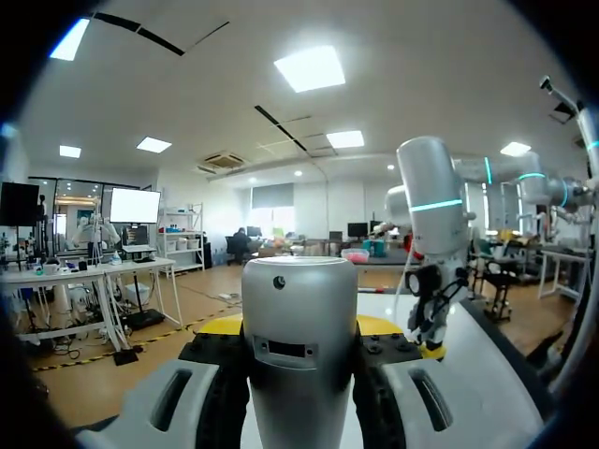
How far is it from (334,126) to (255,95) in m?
1.362

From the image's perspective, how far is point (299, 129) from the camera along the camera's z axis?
9.461ft

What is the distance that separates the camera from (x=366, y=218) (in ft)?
15.872

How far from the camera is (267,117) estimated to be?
2420mm

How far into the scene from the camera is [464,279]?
222 millimetres

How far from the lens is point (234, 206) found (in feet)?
18.937

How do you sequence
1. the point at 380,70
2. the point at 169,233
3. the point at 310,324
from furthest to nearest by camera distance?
the point at 169,233
the point at 380,70
the point at 310,324

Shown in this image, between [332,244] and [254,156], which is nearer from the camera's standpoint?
[254,156]

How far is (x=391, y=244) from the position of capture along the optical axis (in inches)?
173.30

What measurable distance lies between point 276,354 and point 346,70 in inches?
89.24

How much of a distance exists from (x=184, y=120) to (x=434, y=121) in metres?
3.669

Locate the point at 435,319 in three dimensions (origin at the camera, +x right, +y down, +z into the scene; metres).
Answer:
(0.208, 0.139, 0.240)

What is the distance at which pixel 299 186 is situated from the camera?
529.6 cm

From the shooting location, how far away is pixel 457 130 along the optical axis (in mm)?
2186

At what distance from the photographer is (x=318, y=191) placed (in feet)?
16.919

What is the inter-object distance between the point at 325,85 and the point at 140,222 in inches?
97.48

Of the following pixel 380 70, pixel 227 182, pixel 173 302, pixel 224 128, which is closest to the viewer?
pixel 380 70

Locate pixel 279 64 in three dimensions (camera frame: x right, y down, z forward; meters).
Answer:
(-0.231, -1.565, 1.347)

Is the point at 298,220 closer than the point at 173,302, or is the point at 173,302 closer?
the point at 173,302

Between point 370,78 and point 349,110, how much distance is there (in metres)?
0.738

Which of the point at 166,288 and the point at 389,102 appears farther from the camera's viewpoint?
the point at 166,288

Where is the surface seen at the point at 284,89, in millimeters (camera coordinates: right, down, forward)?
(-230, -1634, 1840)

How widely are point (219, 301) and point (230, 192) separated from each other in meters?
3.927
